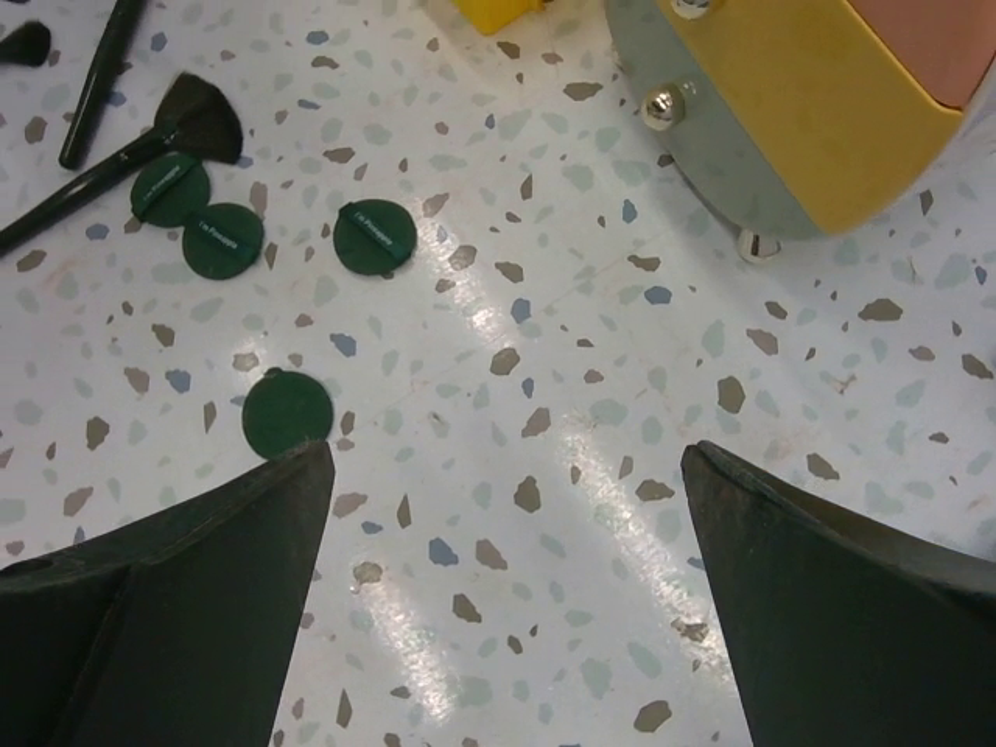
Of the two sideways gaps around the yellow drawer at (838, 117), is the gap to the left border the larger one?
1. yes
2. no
1
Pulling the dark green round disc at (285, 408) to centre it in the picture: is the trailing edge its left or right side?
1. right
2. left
2
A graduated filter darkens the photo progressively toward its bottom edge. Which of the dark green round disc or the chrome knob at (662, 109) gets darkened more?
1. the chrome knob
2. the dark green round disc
2
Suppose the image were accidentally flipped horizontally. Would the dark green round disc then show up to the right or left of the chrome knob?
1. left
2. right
2
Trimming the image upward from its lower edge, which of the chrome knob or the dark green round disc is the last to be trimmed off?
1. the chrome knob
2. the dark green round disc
1
